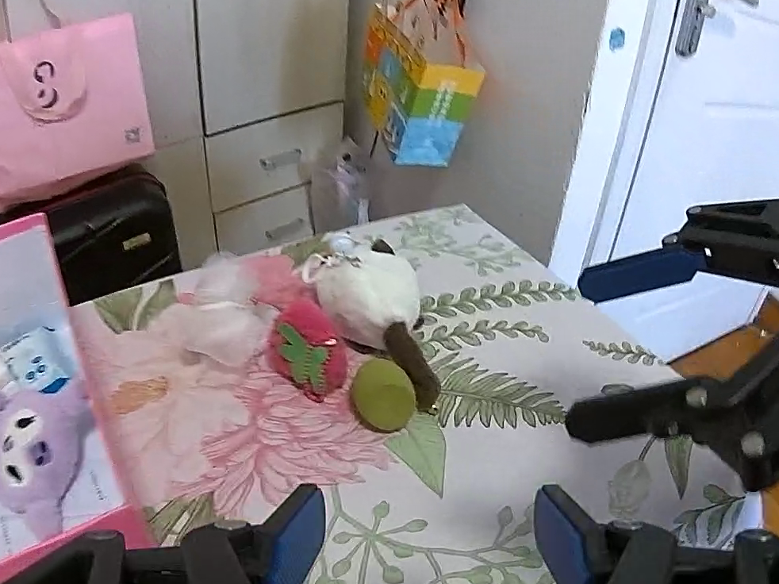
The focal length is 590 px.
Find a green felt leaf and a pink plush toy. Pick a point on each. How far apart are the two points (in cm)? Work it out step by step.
Green felt leaf: pixel (423, 447), depth ≈ 39.0 cm
Pink plush toy: pixel (304, 351), depth ≈ 39.3 cm
Gap across the image ≈ 10.2 cm
Depth gap = 39.3 - 39.0 = 0.3 cm
Straight-line distance = sqrt(gap across the image^2 + depth gap^2) = sqrt(10.2^2 + 0.3^2) = 10.2 cm
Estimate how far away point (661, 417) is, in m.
0.18
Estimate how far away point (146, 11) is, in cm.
83.2
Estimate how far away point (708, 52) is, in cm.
78.7
